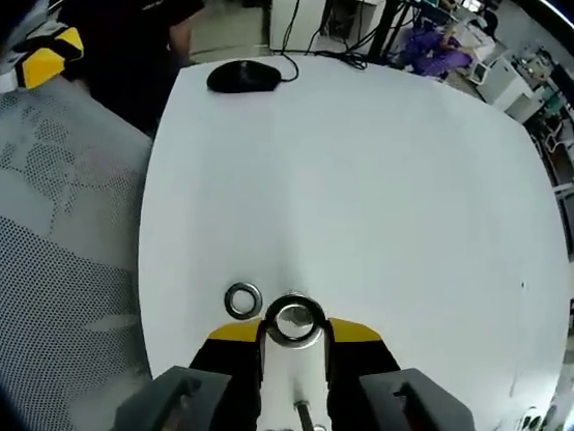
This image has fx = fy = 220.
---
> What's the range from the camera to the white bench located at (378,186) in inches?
9.7 in, roughly.
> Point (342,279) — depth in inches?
It's 8.1 in away.
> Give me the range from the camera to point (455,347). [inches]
Depth: 7.1 in.
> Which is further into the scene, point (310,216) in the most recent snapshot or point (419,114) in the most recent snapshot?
That would be point (419,114) in the most recent snapshot.
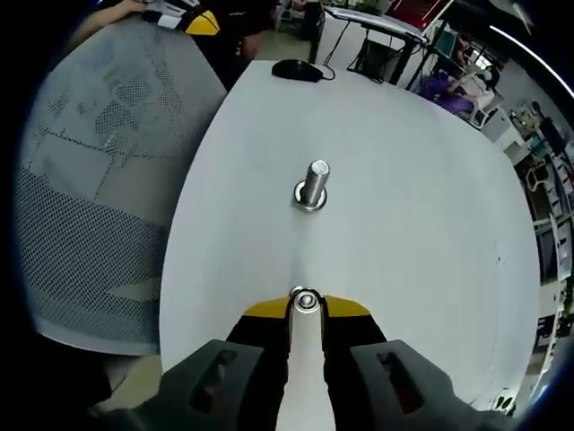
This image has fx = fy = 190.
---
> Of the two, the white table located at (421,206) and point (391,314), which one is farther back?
The more distant is the white table located at (421,206).
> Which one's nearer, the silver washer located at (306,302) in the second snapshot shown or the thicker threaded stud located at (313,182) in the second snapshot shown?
The silver washer, it seems.
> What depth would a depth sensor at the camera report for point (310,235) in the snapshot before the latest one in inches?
Close to 8.7 in.
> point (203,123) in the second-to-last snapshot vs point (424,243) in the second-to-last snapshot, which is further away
point (203,123) in the second-to-last snapshot
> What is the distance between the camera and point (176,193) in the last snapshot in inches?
I'd estimate 9.5 in.
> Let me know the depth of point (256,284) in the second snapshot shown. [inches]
It's roughly 7.1 in from the lens.
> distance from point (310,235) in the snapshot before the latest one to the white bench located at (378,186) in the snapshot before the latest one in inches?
About 4.2 in apart.
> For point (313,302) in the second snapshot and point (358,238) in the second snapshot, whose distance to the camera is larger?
Point (358,238) in the second snapshot lies farther out.
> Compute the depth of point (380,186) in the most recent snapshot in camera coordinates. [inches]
Depth: 9.6 in.
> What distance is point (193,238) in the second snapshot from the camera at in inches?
7.5 in, roughly.
